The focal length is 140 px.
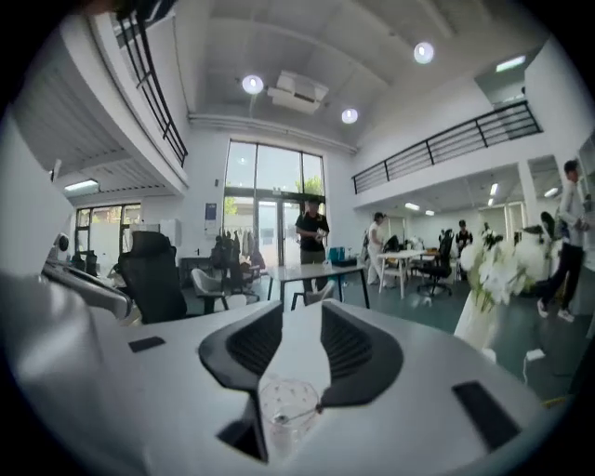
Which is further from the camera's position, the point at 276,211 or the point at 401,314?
the point at 276,211

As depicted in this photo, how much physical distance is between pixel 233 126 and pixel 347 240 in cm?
549.0

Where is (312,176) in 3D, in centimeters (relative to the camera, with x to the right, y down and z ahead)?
(43.6, -227.3, 513.2)

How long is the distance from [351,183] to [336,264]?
4.79 metres

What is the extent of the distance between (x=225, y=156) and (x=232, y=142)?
0.73 metres

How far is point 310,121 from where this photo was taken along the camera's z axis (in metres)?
4.59

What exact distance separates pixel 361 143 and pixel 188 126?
6.20 metres

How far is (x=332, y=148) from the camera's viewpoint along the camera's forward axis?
5.23 meters

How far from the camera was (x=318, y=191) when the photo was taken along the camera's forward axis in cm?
519.6

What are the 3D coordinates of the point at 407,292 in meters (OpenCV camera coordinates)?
(2.035, 1.094, 2.206)

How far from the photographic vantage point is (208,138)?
341.1cm

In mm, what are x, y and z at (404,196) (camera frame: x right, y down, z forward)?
(3275, -1230, 3780)

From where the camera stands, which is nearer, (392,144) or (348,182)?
(392,144)

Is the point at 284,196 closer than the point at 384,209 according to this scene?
Yes

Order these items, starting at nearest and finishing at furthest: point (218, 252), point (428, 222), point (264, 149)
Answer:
point (218, 252) < point (264, 149) < point (428, 222)

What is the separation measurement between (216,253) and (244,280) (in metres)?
1.69

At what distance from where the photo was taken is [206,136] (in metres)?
3.38

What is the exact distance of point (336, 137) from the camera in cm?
505.2

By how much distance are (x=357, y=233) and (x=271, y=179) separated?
3780mm

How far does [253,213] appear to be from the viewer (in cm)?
414.5

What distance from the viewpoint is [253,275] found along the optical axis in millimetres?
2353

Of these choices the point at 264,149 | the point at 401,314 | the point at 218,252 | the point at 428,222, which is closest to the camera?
the point at 401,314

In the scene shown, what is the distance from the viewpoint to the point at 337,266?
5.594 ft
